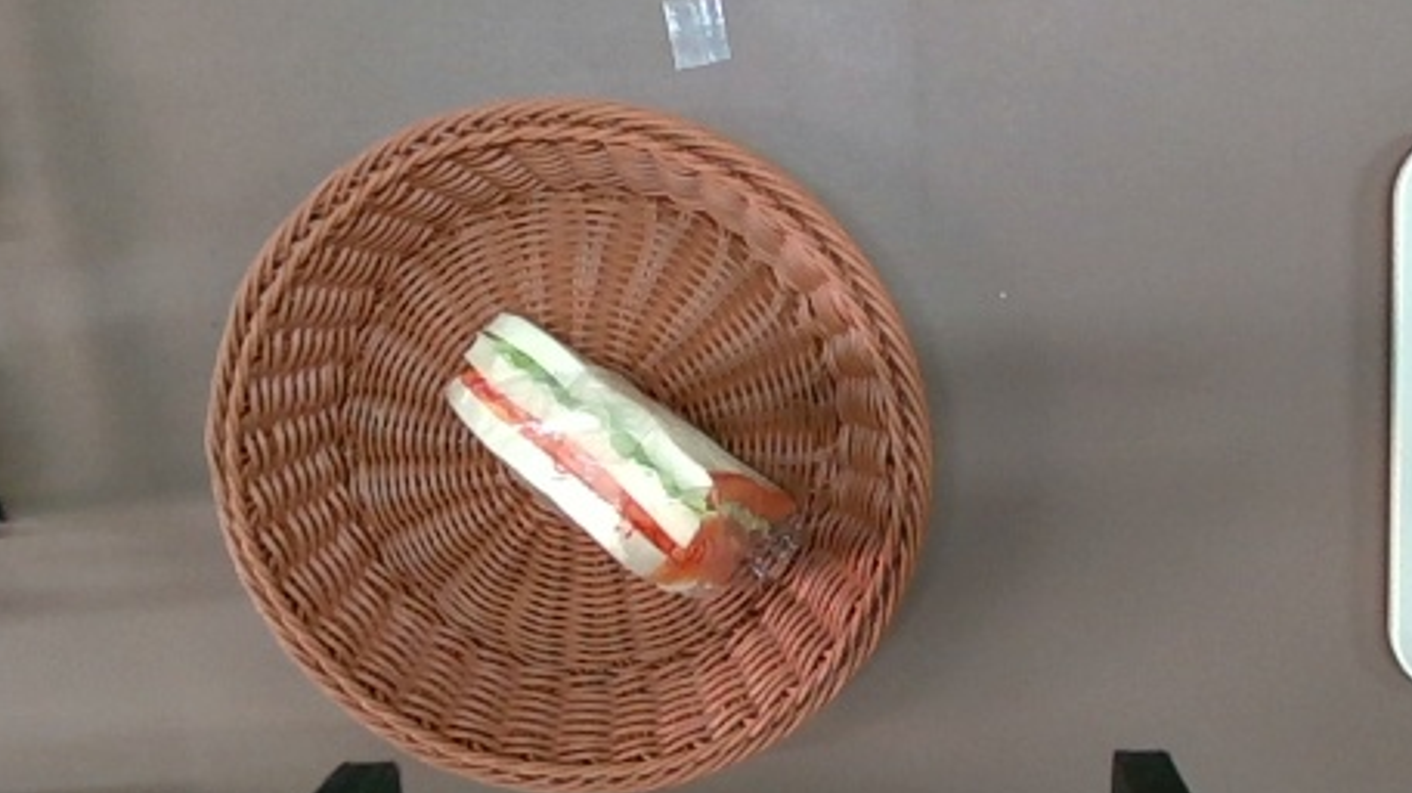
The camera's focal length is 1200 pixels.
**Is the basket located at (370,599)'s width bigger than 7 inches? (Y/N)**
Y

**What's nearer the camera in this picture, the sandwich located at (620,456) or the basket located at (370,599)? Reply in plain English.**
Of the sandwich located at (620,456) and the basket located at (370,599), nearest the camera position is the sandwich.

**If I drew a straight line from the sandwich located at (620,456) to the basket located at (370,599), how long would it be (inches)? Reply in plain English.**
As the crow flies, the sandwich located at (620,456) to the basket located at (370,599) is 7 inches.

